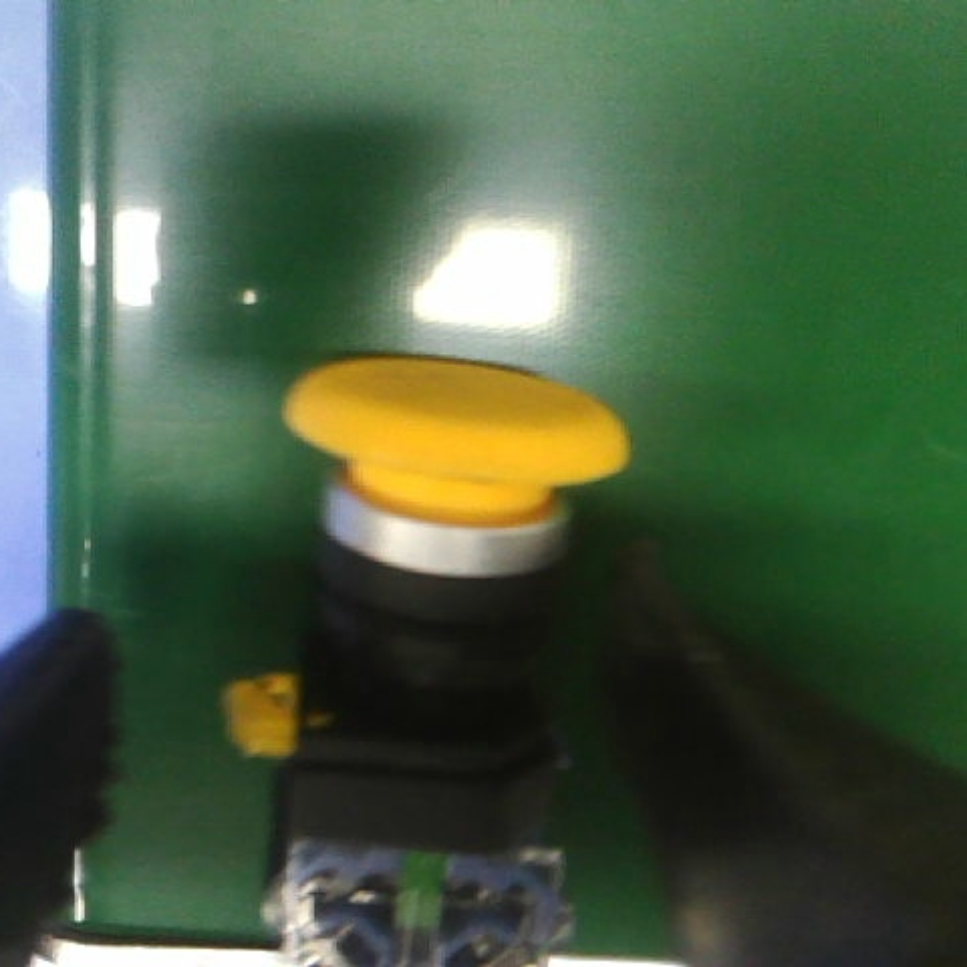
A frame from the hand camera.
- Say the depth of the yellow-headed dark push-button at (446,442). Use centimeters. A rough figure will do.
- About 12 centimeters from the camera.
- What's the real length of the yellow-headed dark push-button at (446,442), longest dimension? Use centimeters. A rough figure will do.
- Approximately 4 centimeters.
